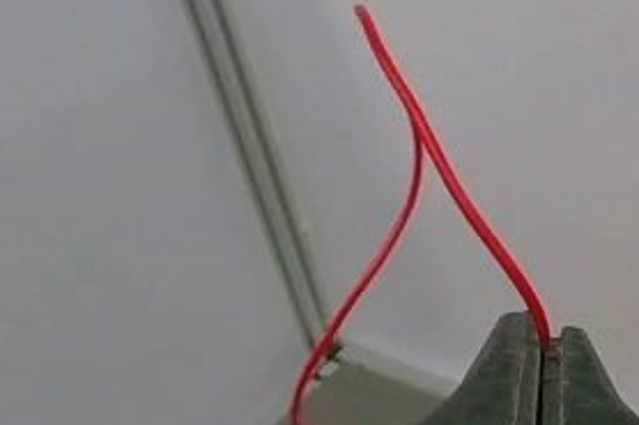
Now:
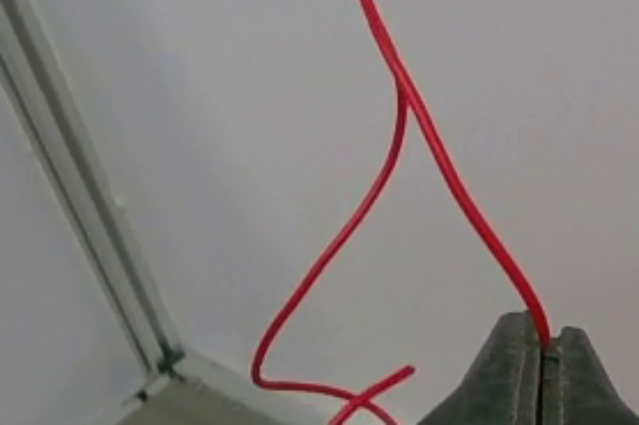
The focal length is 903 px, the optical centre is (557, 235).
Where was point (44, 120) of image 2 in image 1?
[259, 167]
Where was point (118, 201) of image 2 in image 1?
[304, 226]
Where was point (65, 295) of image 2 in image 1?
[262, 299]
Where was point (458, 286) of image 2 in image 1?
[592, 279]
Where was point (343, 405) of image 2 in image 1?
hidden
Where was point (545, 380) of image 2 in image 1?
on the gripper
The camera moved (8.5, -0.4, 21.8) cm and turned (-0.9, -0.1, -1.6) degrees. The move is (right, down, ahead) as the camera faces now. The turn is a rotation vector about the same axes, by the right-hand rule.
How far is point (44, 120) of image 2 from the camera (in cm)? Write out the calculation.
Match in image 1: (259, 167)
Lens distortion: small
With the camera's turn undone = (259, 167) rotated by (0.9, 0.1, 1.6) degrees = (263, 144)
Disparity in x = 263 - 44 = 219 px
Pixels from centre = 263 - 557 = -294 px
Depth = (focal length · move right - pixels from centre · move ahead) / disparity = (903 · 8.5 - (-294) · 21.8) / 219 = (7675.5 - (-6409.2)) / 219 = 14084.7 / 219 = 64.3 cm
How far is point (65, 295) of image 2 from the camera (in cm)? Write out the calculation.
Match in image 1: (262, 299)
Lens distortion: small
With the camera's turn undone = (262, 299) rotated by (0.9, 0.1, 1.6) degrees = (263, 277)
Disparity in x = 263 - 65 = 198 px
Pixels from centre = 263 - 557 = -294 px
Depth = (focal length · move right - pixels from centre · move ahead) / disparity = (903 · 8.5 - (-294) · 21.8) / 198 = (7675.5 - (-6409.2)) / 198 = 14084.7 / 198 = 71.1 cm
